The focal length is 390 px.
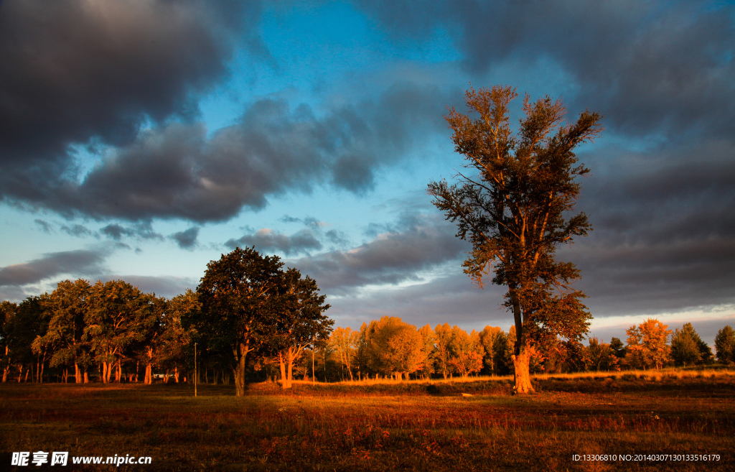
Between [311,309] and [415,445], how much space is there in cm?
3310

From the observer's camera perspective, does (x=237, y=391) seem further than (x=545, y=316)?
Yes

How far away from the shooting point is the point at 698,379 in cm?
3341

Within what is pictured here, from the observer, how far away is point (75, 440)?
39.1 feet

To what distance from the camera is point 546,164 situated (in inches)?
1184

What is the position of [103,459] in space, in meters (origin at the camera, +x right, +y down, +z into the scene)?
(-6.59, 5.57, 9.86)

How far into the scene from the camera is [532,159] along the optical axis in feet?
97.8

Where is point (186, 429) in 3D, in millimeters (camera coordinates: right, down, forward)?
(-6613, 7045, 14406)

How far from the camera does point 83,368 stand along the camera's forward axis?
7369 centimetres

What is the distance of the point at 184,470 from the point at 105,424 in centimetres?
954

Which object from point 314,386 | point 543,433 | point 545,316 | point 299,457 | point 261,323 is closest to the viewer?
point 299,457

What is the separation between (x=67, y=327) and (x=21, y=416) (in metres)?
64.7

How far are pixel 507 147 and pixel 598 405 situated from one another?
1917cm

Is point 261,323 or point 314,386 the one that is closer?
point 261,323

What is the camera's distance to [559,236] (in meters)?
30.5

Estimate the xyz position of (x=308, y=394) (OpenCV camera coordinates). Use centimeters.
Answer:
(-549, 1470, 3659)

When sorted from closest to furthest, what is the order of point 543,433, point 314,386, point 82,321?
1. point 543,433
2. point 314,386
3. point 82,321

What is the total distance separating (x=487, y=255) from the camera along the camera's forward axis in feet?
96.2

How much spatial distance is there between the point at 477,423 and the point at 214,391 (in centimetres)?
4399

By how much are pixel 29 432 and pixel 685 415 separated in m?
24.2

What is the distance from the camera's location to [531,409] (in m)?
19.8

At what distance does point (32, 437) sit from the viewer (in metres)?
12.7

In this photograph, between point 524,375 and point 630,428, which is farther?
point 524,375
